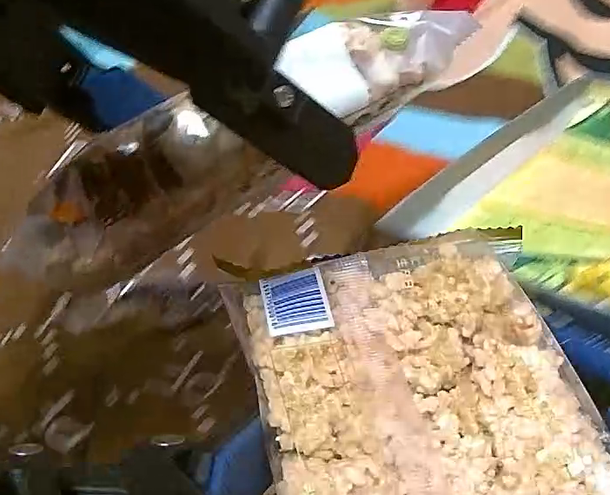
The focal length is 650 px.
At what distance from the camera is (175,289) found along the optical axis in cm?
32.3

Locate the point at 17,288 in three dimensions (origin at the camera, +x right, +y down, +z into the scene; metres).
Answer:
(-0.155, 0.021, 0.323)

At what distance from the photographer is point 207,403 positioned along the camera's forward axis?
0.822 feet

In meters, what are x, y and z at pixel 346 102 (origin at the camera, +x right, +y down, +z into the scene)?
(0.011, -0.040, 0.176)

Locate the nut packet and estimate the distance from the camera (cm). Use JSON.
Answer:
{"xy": [378, 56], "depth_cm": 18.4}

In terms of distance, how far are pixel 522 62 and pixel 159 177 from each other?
415 millimetres

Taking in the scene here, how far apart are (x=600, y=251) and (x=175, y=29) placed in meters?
0.301

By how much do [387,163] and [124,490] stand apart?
0.360 m

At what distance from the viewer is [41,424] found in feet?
0.800

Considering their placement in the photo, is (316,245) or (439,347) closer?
(439,347)

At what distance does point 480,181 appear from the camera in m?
0.397

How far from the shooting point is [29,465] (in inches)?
3.36

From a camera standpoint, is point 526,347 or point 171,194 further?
point 171,194

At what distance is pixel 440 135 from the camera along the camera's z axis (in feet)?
1.476

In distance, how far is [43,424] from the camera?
0.800ft

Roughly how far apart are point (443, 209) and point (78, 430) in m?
0.240

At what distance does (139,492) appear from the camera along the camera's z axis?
8.1 cm

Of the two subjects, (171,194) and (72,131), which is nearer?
(171,194)
